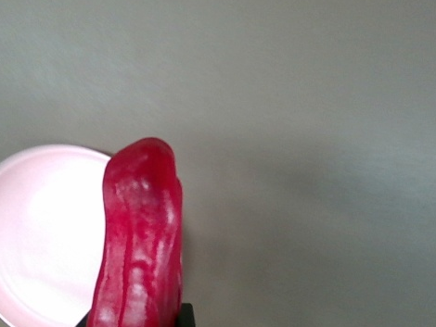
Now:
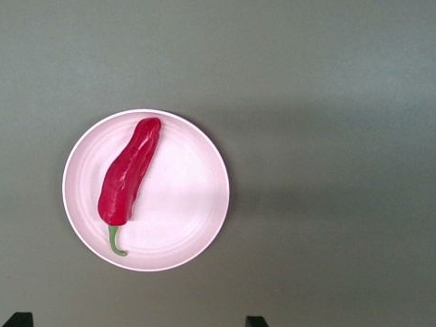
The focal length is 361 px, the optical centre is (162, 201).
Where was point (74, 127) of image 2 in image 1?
[10, 142]
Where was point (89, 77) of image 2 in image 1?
[45, 88]
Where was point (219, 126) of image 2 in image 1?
[187, 199]
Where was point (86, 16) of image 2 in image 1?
[63, 12]
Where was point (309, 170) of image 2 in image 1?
[279, 286]
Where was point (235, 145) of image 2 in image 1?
[199, 228]
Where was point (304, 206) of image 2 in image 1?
[261, 325]
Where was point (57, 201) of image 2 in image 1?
out of view
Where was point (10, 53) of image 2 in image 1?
out of view
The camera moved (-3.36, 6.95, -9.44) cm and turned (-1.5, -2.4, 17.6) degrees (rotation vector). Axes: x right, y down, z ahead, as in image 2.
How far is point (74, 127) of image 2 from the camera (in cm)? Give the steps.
In image 1: (10, 142)
Lens distortion: small
Corrected for the turn = (10, 142) rotated by (1.5, 2.4, -17.6) degrees = (15, 179)
Parallax in x = 15 - 74 = -59 px
Pixels from centre = 15 - 162 = -147 px
Depth = (focal length * move right - pixels from centre * move ahead) / parallax = (361 * (-3.36) - (-147) * (-9.44)) / (-59) = (-1212.96 - 1387.68) / (-59) = -2600.64 / (-59) = 44.1 cm
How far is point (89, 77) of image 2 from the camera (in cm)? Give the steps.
In image 1: (45, 88)
Lens distortion: small
Corrected for the turn = (45, 88) rotated by (1.5, 2.4, -17.6) degrees = (31, 118)
Parallax in x = 31 - 89 = -58 px
Pixels from centre = 31 - 162 = -131 px
Depth = (focal length * move right - pixels from centre * move ahead) / parallax = (361 * (-3.36) - (-131) * (-9.44)) / (-58) = (-1212.96 - 1236.64) / (-58) = -2449.6 / (-58) = 42.2 cm
